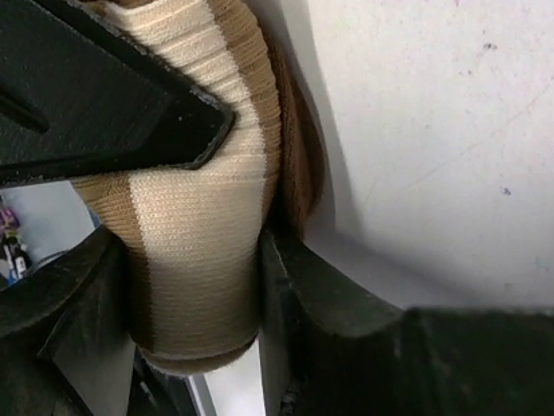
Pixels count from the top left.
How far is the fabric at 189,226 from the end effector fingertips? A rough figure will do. Around 2in to the fabric at 189,226.
